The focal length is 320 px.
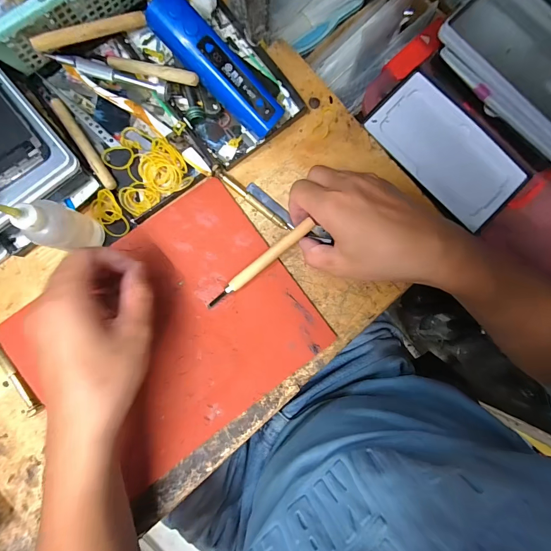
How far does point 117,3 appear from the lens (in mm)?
312

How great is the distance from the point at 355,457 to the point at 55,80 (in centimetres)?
46.6

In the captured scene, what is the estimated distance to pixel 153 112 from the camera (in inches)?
12.86

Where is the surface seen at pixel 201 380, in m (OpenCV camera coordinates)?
(-0.070, 0.101, 0.312)

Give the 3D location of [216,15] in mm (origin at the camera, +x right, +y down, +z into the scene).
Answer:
(-59, -264, 336)

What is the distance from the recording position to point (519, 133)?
13.38 inches

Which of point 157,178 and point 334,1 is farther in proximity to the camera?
point 334,1

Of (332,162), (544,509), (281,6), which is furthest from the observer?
(281,6)

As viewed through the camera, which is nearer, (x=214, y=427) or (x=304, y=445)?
(x=214, y=427)

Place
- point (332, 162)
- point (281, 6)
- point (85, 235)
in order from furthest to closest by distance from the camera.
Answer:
point (281, 6)
point (332, 162)
point (85, 235)

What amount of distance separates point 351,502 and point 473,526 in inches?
4.31

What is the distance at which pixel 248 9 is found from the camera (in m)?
0.303

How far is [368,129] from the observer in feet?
1.150

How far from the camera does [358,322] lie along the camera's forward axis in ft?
1.065

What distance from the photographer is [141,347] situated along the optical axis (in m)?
0.239

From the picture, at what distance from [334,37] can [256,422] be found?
48.4cm

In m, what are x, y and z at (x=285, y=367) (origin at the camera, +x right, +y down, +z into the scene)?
(0.010, 0.092, 0.321)

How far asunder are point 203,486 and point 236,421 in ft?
0.572

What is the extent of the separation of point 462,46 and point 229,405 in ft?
1.421

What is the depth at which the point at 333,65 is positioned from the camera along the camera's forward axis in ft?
1.427

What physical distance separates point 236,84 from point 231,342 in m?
0.234

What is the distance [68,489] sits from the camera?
21.2 centimetres
